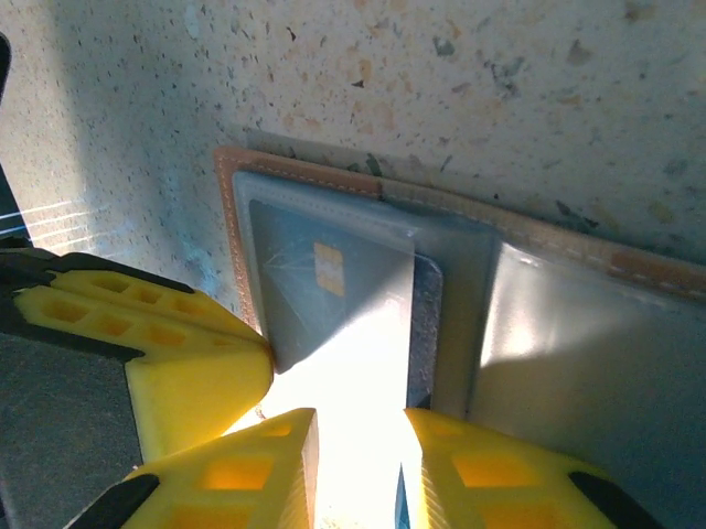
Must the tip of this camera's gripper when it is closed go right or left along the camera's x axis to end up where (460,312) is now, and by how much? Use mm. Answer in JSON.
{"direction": "right", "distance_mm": 17}

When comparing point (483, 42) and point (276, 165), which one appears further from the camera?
point (276, 165)

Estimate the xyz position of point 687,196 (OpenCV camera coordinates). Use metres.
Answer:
(0.042, -0.009, 0.054)

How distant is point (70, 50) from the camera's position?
18.9cm

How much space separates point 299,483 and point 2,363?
6.8 centimetres

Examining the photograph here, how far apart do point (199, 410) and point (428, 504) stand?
6.4 cm

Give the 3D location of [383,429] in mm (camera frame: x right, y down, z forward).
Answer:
(7, 38, 102)

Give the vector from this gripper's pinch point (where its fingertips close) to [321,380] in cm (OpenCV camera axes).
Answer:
(-1.0, -0.5, 2.0)

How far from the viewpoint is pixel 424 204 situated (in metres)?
0.08

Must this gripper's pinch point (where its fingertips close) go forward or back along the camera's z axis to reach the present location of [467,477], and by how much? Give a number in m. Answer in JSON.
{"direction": "back", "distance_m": 0.023}

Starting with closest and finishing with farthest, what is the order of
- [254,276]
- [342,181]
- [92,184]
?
[342,181], [254,276], [92,184]

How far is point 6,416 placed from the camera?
9.1 cm

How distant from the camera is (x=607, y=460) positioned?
69 millimetres

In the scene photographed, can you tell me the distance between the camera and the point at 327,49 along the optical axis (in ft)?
0.28

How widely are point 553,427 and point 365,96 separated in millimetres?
69

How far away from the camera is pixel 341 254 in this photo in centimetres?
9.0

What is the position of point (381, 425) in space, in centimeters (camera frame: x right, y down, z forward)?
(0.6, 3.7, 10.3)

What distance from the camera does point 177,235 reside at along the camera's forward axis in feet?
0.58

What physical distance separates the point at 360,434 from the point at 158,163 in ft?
0.41

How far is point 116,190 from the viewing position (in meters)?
0.21

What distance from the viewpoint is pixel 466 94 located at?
70mm

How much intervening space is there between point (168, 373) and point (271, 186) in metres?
0.05

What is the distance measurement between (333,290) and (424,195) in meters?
0.03

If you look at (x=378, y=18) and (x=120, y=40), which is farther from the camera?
(x=120, y=40)

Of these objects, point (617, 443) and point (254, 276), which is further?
point (254, 276)

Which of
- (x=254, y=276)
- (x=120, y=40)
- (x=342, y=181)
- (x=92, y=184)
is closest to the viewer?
(x=342, y=181)

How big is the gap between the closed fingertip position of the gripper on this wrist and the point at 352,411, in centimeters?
1.6
